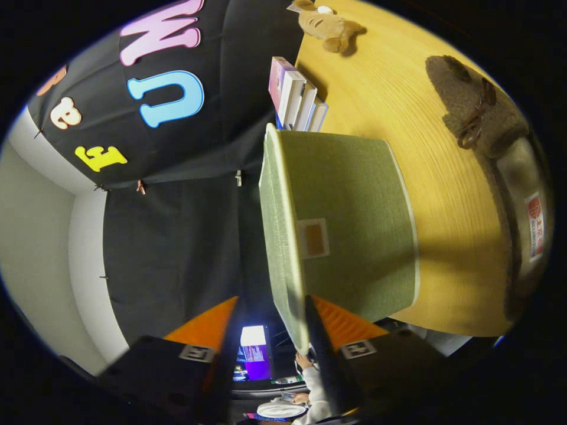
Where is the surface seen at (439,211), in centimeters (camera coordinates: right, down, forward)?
(18.8, -0.5, 17.8)

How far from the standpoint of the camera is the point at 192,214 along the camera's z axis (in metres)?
1.077

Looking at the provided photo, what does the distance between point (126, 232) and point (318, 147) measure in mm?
1340

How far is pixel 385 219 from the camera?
0.196 meters

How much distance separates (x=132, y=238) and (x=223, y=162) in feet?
2.711

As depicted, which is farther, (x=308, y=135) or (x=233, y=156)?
(x=233, y=156)

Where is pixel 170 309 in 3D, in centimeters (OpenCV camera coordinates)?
(-65.0, 64.1, 84.5)

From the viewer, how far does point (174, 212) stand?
3.493 feet

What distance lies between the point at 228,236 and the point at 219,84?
35.21 inches

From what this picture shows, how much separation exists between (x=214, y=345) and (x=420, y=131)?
304mm

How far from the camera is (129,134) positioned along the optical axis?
25.80 inches

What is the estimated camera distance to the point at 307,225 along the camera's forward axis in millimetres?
170

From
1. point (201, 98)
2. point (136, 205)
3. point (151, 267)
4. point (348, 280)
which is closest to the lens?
point (348, 280)

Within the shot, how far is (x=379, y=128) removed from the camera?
256mm

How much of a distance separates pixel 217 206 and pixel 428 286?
1113 mm

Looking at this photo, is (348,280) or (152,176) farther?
(152,176)

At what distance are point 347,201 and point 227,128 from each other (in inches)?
34.87

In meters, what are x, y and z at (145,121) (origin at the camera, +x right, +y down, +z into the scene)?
(-0.621, -0.490, 0.624)

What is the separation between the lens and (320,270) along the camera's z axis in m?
0.164

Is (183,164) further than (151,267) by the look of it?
Yes

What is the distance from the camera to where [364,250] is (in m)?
0.180

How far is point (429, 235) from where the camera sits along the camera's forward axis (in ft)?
0.644

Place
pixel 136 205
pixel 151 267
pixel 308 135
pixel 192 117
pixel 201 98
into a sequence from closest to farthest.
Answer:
pixel 308 135, pixel 201 98, pixel 192 117, pixel 151 267, pixel 136 205
